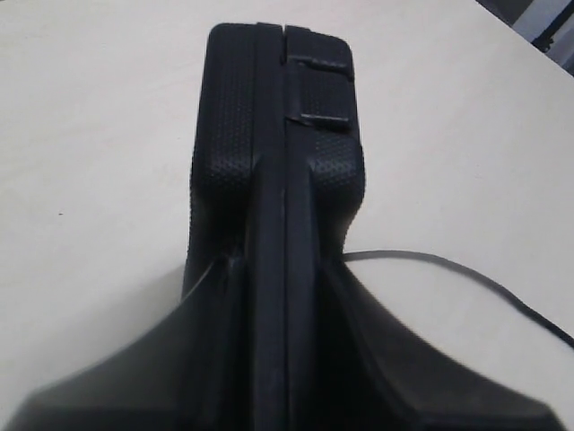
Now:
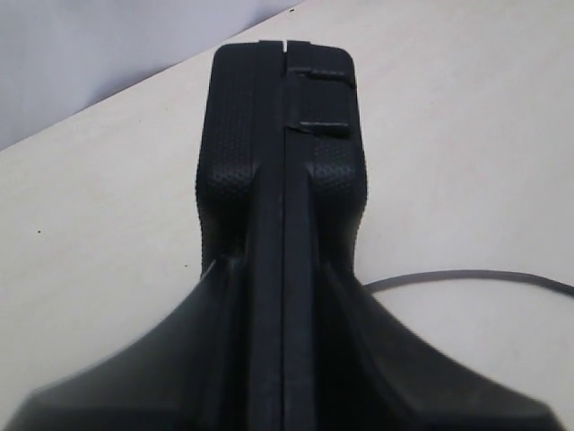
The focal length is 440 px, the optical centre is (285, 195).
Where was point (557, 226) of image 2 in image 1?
[415, 213]
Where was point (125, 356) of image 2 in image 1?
on the gripper
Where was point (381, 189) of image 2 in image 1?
hidden
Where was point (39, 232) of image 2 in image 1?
out of view
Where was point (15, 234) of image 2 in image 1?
out of view
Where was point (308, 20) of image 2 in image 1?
out of view
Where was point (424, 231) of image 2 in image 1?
hidden
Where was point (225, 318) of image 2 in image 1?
on the gripper
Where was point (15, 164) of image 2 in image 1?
out of view
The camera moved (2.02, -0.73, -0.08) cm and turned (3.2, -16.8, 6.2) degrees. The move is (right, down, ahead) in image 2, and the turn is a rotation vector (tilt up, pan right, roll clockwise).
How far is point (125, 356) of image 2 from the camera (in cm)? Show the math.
Same point in image 1: it moves with the camera, so can't triangulate
Depth ~ 6.9 cm
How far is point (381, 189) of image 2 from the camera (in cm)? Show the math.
Same point in image 1: hidden, so can't triangulate
Depth ~ 40.3 cm
